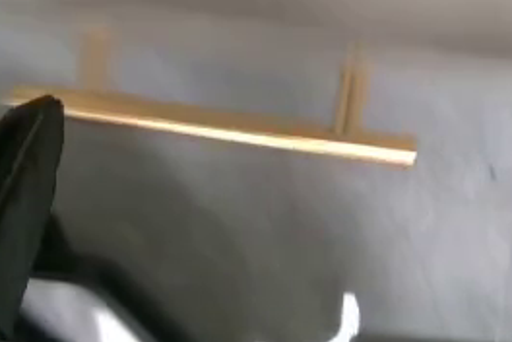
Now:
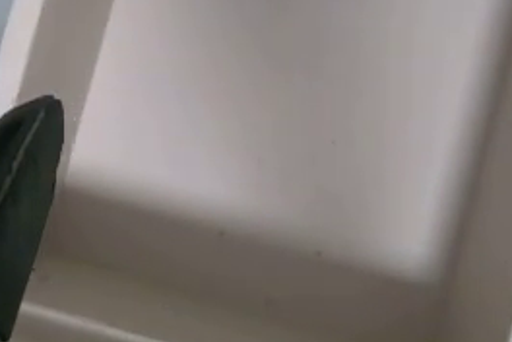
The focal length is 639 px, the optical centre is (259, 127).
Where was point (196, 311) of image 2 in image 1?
out of view
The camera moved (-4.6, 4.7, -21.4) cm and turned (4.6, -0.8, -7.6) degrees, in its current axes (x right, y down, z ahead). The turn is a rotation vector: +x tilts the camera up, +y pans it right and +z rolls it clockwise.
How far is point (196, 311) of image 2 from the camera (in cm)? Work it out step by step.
In image 1: out of view, so can't triangulate
Depth by eye ≈ 45.8 cm
